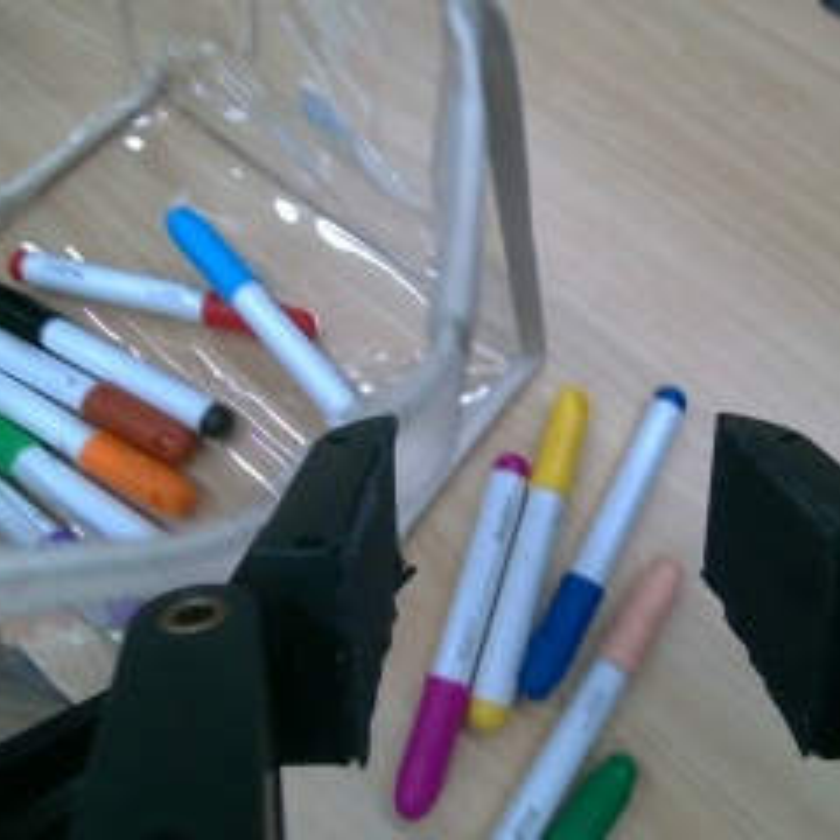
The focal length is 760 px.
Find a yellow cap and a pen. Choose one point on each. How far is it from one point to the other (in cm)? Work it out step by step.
Yellow cap: at (554, 470), depth ≈ 29.7 cm
Pen: at (558, 635), depth ≈ 27.5 cm
Gap across the image ≈ 5.8 cm
Depth gap = 29.7 − 27.5 = 2.2 cm
Straight-line distance = √(gap across the image² + depth gap²) = √(5.8² + 2.2²) = 6.2 cm
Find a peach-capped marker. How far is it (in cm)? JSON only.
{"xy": [645, 607], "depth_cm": 28.0}
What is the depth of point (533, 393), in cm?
32.4
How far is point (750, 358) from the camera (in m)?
0.33
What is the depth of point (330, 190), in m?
0.36
